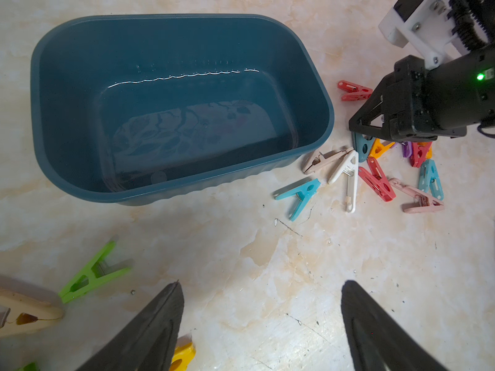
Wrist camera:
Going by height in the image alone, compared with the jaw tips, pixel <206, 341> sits lower.
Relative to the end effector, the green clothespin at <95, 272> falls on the left.
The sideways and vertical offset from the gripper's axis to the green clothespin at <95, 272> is 13.4 cm to the left and 5.3 cm down.
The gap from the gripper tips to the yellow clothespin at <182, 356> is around 12.0 cm.
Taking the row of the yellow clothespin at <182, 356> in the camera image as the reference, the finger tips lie above it.
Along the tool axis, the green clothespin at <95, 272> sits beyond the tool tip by 5.7 cm.
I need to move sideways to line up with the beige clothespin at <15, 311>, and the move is 17.4 cm to the left.
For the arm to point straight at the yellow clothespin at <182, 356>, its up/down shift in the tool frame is 10.1 cm down.
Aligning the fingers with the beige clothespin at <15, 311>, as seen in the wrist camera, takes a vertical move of 5.8 cm down.
